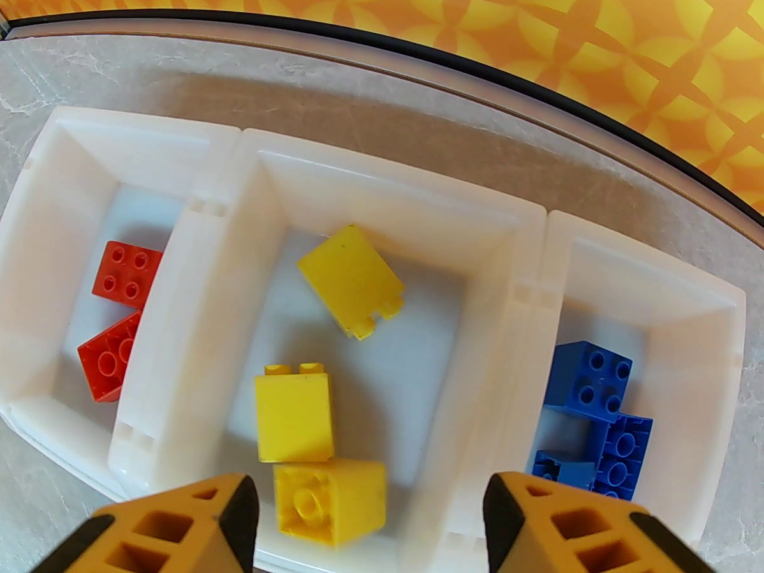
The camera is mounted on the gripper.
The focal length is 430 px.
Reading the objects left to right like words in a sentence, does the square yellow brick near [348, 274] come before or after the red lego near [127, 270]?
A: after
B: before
A
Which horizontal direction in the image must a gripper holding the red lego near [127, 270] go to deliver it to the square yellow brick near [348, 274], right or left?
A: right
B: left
A
